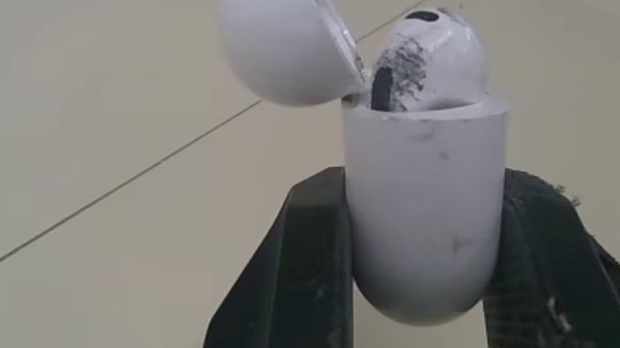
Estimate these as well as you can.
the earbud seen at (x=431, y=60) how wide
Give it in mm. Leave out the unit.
13
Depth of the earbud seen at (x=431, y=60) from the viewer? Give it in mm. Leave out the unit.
73
